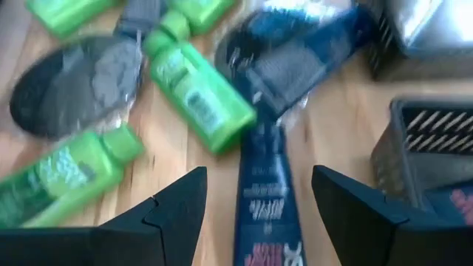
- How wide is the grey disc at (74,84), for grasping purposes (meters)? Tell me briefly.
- For the grey disc at (74,84), the width is 0.100 m.
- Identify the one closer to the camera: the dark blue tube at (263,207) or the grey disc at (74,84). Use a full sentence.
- Of the dark blue tube at (263,207) and the grey disc at (74,84), the camera is closer to the dark blue tube.
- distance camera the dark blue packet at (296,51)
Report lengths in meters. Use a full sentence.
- The distance from the camera to the dark blue packet at (296,51) is 0.163 m.
